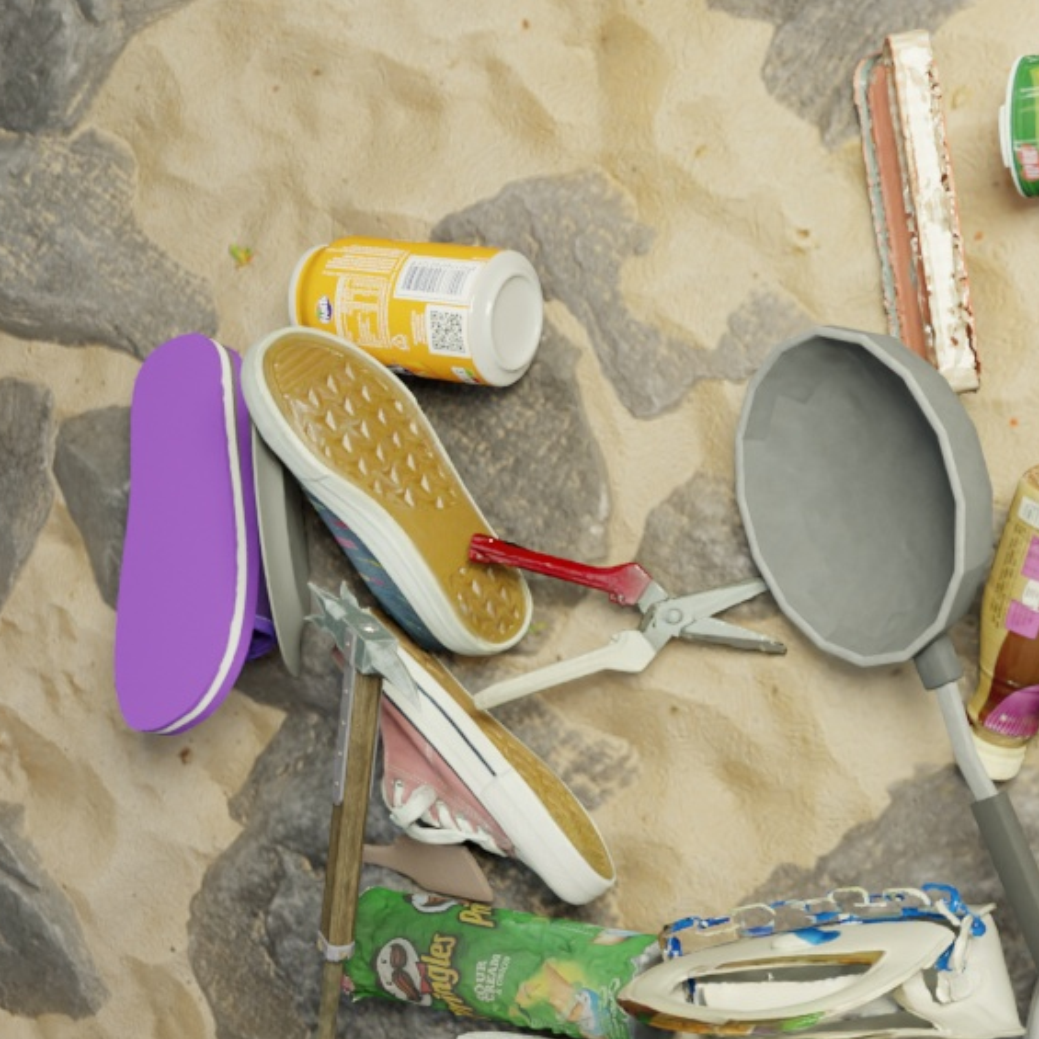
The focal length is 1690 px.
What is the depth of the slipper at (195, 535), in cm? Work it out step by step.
Edge pixels: (192, 333), (192, 728)
Actual size across the view ~ 26.2 cm
Apparent size = 728 - 333 = 395 px
Distance = focal length * actual size / apparent size = 1690 * 26.2 / 395 = 112.1 cm
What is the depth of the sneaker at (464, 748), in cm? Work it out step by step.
Edge pixels: (367, 649), (613, 885)
Actual size across the view ~ 21.0 cm
Apparent size = sqrt((613 - 367)**2 + (885 - 649)**2) = 341 px
Distance = focal length * actual size / apparent size = 1690 * 21.0 / 341 = 104.1 cm
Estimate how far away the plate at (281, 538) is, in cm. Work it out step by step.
Edge pixels: (271, 451), (295, 673)
Actual size across the view ~ 13.8 cm
Apparent size = sqrt((295 - 271)**2 + (673 - 451)**2) = 223 px
Distance = focal length * actual size / apparent size = 1690 * 13.8 / 223 = 104.6 cm
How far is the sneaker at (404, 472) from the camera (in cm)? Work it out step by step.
Edge pixels: (278, 331), (503, 652)
Actual size across the view ~ 23.7 cm
Apparent size = sqrt((503 - 278)**2 + (652 - 331)**2) = 392 px
Distance = focal length * actual size / apparent size = 1690 * 23.7 / 392 = 102.2 cm
